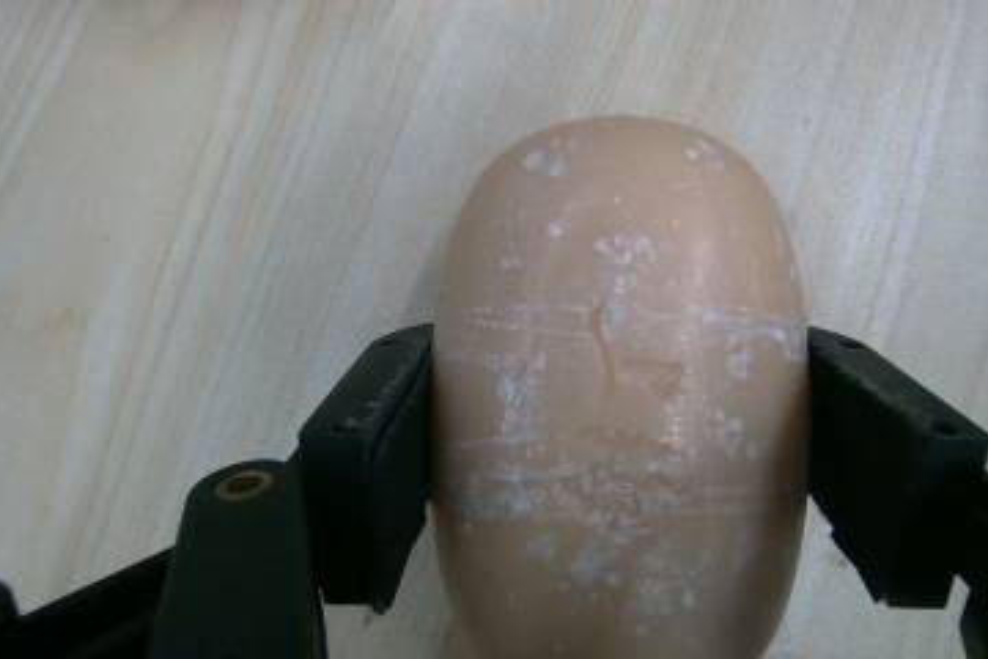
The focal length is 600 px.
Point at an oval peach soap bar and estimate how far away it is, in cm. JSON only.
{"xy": [621, 388], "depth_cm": 7.2}
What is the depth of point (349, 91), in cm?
12.6
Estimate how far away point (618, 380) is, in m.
0.07
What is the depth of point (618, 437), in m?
0.07
